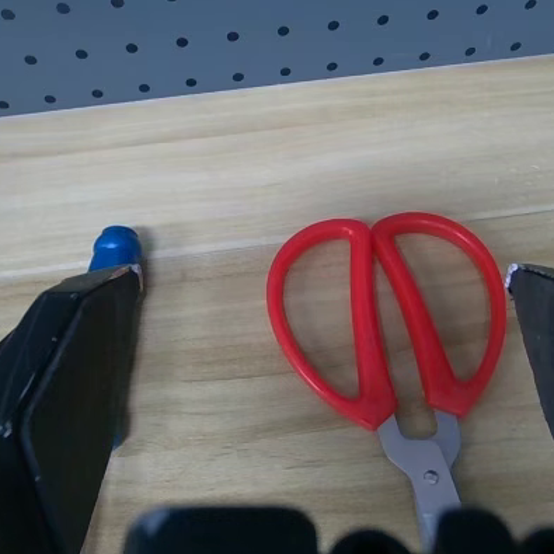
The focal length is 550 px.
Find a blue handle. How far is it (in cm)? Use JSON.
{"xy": [118, 247], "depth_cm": 21.8}
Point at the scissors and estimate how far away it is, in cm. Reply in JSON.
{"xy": [427, 460], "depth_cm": 17.6}
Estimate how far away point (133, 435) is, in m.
0.19
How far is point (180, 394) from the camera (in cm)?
19.9
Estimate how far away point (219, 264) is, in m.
0.23
